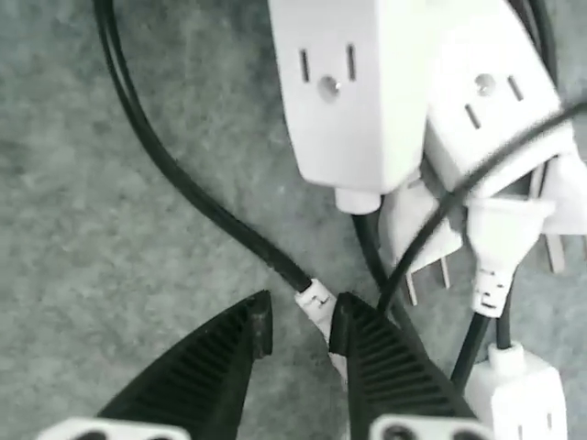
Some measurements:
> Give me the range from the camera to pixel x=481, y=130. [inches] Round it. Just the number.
4
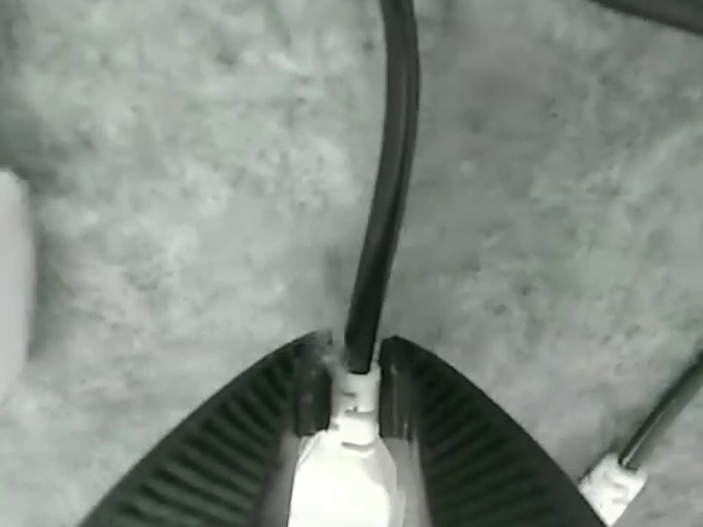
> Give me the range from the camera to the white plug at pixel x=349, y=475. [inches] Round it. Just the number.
5
